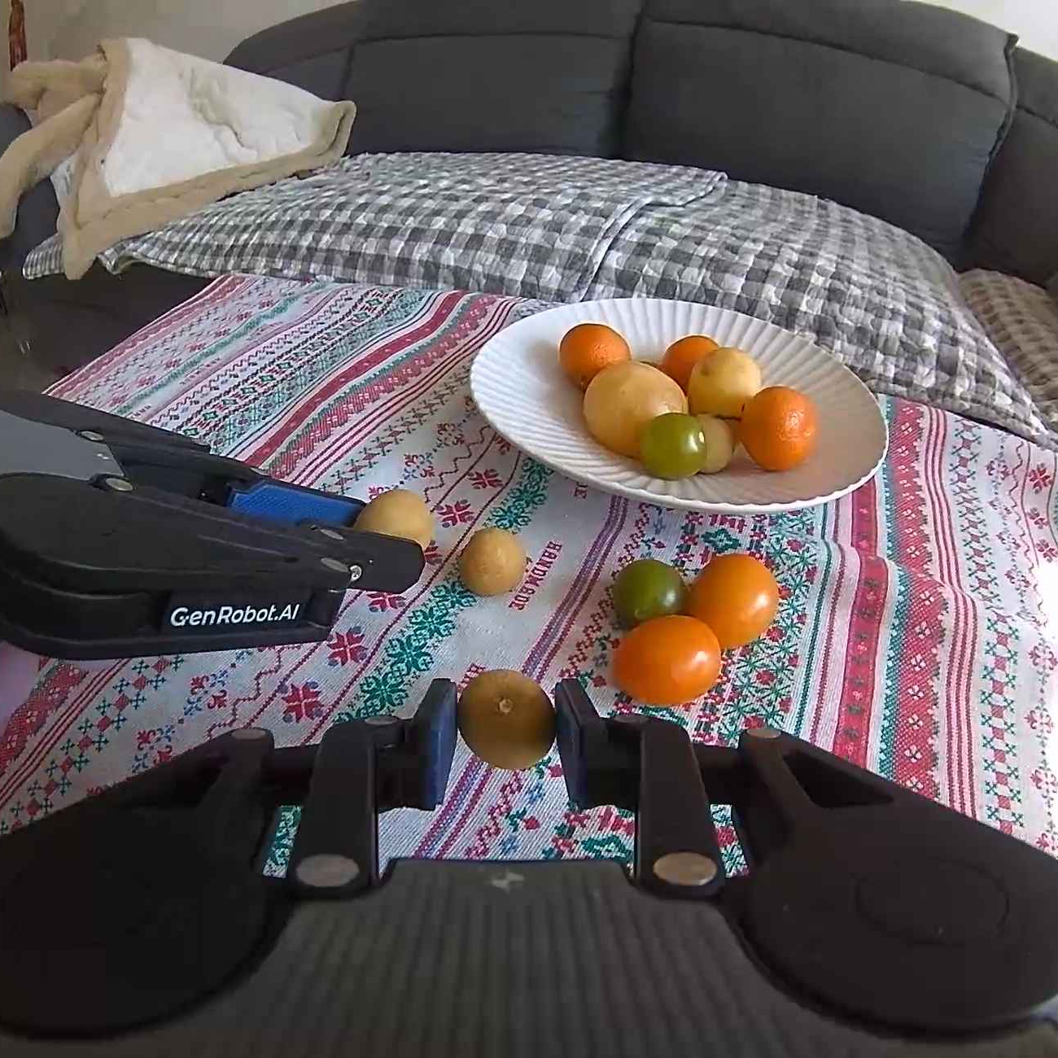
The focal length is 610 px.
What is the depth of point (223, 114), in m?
0.950
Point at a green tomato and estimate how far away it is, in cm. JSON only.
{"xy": [674, 449], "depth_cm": 24.5}
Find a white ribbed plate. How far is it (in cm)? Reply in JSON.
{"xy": [525, 395], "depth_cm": 29.5}
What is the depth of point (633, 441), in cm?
27.0
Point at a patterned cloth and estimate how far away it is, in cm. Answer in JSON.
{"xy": [530, 225], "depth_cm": 44.6}
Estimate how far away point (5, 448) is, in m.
0.100
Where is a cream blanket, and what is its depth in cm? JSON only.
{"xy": [159, 133], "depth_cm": 85.7}
